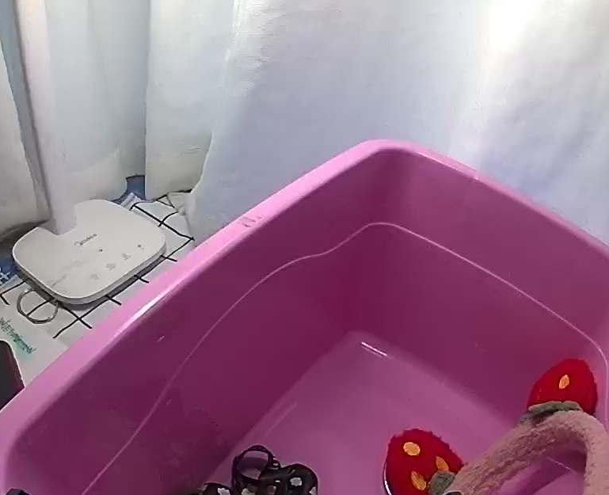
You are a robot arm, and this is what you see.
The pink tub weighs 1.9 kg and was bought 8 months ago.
Prompt: Quick one: depth of the spot at pixel x=317, y=85?
Response: Maybe 0.36 m.

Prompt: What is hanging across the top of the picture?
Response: It is a pale, light-coloured curtain.

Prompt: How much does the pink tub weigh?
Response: The pink tub weighs 1.9 kg.

Prompt: The pink tub at pixel x=109, y=373 vs the black spotted bow at pixel x=275, y=477: is the first one nearer the camera?
Response: yes

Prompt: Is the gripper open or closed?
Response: Can't tell, no gripper in view

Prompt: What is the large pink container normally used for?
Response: It is normally used for holding or washing things.

